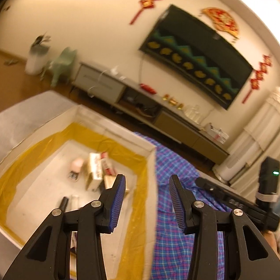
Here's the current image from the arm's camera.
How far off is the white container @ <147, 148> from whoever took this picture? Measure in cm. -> 34cm
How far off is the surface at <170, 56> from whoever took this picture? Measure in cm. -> 137cm
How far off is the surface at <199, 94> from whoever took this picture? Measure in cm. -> 165cm
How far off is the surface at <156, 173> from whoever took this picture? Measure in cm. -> 45cm
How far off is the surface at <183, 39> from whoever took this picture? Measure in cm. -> 123cm
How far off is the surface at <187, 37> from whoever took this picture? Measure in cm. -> 121cm
